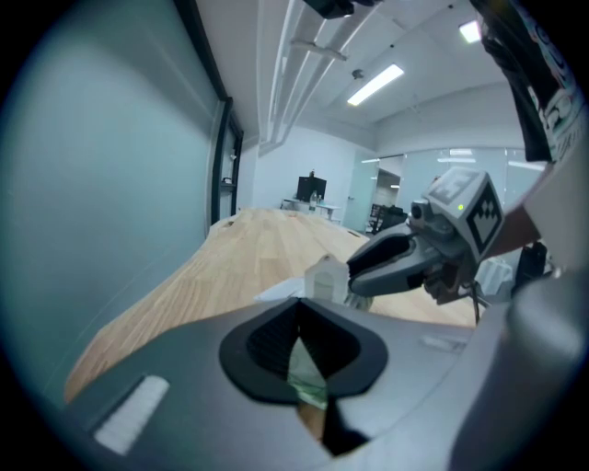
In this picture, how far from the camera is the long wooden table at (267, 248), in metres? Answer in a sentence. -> Seen from the camera, the long wooden table at (267, 248) lies at a depth of 0.43 m.
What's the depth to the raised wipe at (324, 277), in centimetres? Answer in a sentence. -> The z-distance from the camera to the raised wipe at (324, 277) is 13 cm.
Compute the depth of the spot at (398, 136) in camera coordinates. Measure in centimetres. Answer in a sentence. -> Measured from the camera, the spot at (398, 136) is 275 cm away.
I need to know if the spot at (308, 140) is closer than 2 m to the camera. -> no
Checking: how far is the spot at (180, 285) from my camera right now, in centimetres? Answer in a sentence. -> The distance between the lens and the spot at (180, 285) is 20 cm.
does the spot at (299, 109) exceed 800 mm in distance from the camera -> yes
